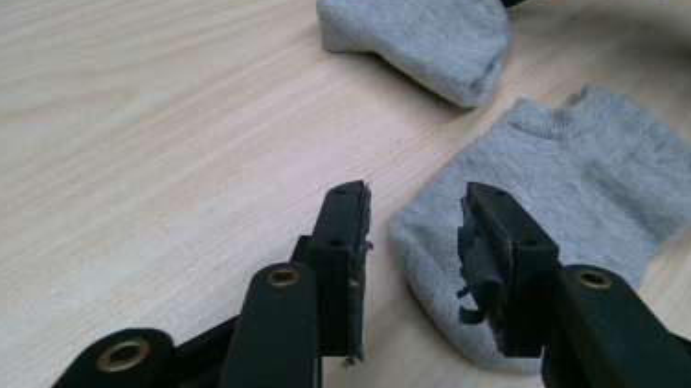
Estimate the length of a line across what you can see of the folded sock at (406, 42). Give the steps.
Actual size ~ 9.0 cm
Edge pixels: (322, 42), (508, 42)
Size in pixels = 508 - 322 = 186 px
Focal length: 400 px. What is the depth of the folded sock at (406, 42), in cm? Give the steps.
Depth = focal length * actual size / size in pixels = 400 * 9.0 / 186 = 19.4 cm
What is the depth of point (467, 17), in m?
0.192
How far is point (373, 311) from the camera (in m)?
0.128
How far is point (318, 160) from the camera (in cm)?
15.6
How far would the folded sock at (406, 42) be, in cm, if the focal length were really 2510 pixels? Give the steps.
Depth = focal length * actual size / size in pixels = 2510 * 9.0 / 186 = 121.5 cm
